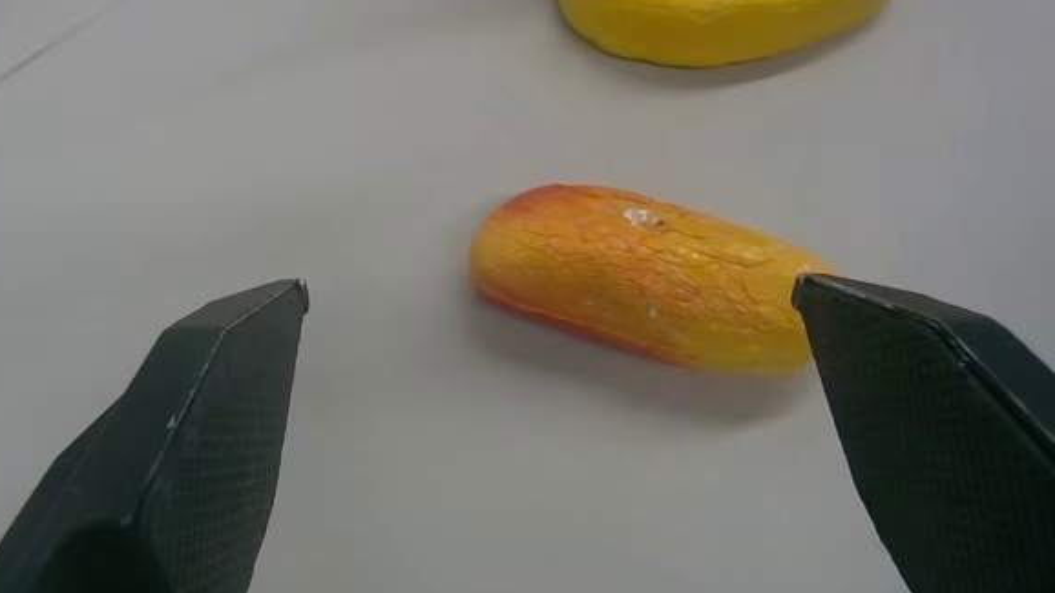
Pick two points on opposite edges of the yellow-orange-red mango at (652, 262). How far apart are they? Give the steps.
True size ~ 4.3 cm
Endpoints: (627, 347), (671, 204)
Apparent size = sqrt((671 - 627)**2 + (347 - 204)**2) = 150 px
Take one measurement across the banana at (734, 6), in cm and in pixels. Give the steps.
True size ~ 12.3 cm
Endpoints: (559, 0), (876, 11)
Apparent size = sqrt((876 - 559)**2 + (11 - 0)**2) = 317 px
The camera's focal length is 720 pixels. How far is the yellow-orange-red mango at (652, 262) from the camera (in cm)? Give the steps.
Depth = focal length * true size / apparent size = 720 * 4.3 / 150 = 20.6 cm
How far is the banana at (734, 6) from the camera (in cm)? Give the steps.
Depth = focal length * true size / apparent size = 720 * 12.3 / 317 = 27.9 cm
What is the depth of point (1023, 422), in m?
0.061
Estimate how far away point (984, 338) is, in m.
0.070
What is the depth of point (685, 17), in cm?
26.0
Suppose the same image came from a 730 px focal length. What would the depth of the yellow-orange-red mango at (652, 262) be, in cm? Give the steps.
Depth = focal length * true size / apparent size = 730 * 4.3 / 150 = 20.9 cm
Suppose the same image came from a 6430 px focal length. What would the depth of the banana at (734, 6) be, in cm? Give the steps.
Depth = focal length * true size / apparent size = 6430 * 12.3 / 317 = 249.5 cm
